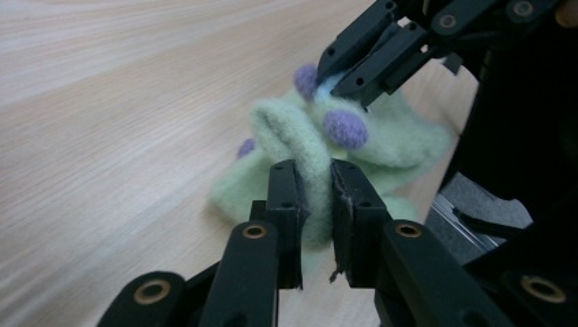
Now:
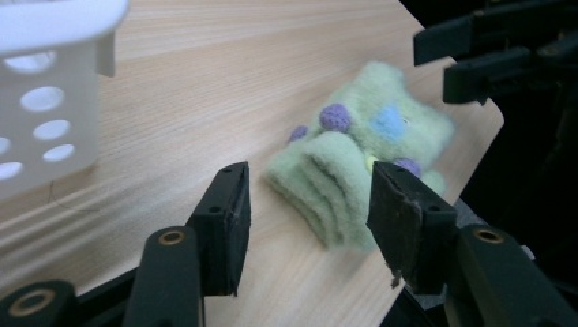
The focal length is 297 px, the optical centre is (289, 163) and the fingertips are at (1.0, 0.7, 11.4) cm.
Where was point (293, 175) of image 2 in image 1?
[237, 201]
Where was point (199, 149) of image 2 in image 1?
[130, 193]
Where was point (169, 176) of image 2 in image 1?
[93, 236]
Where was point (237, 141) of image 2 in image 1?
[177, 172]
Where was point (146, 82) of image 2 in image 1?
[54, 122]
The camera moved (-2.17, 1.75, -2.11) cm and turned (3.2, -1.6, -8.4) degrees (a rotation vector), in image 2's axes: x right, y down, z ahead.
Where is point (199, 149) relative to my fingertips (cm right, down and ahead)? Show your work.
Same point in image 1: (130, 193)
Lens distortion: small
Corrected for the turn = (130, 193) rotated by (-3.2, 1.6, 8.4) degrees = (136, 186)
Parallax in x = 136 - 199 = -63 px
Pixels from centre = 136 - 289 = -153 px
Depth = (focal length * move right - pixels from centre * move ahead) / parallax = (297 * (-2.17) - (-153) * (-2.11)) / (-63) = (-644.49 - 322.83) / (-63) = -967.32 / (-63) = 15.4 cm
Right of the camera = (x - centre x) * depth / focal length = (199 - 289) * 15.4 / 297 = -4.7 cm
Down from the camera = (y - centre y) * depth / focal length = (149 - 163) * 15.4 / 297 = -0.7 cm
From the fingertips = (right, down, depth) - fingertips = (-4.7, -0.7, 15.4) - (1.0, 0.7, 11.4) = (-5.7, -1.4, 4.0) cm
Between the fingers? no
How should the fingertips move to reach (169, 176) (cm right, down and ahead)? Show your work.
Same point in image 1: (93, 236)
Lens distortion: small
Corrected for the turn = (93, 236) rotated by (-3.2, 1.6, 8.4) degrees = (93, 223)
Parallax in x = 93 - 169 = -76 px
Pixels from centre = 93 - 289 = -196 px
Depth = (focal length * move right - pixels from centre * move ahead) / parallax = (297 * (-2.17) - (-196) * (-2.11)) / (-76) = (-644.49 - 413.56) / (-76) = -1058.05 / (-76) = 13.9 cm
Right of the camera = (x - centre x) * depth / focal length = (169 - 289) * 13.9 / 297 = -5.6 cm
Down from the camera = (y - centre y) * depth / focal length = (176 - 163) * 13.9 / 297 = 0.6 cm
From the fingertips = (right, down, depth) - fingertips = (-5.6, 0.6, 13.9) - (1.0, 0.7, 11.4) = (-6.6, -0.1, 2.5) cm
Between the fingers? no
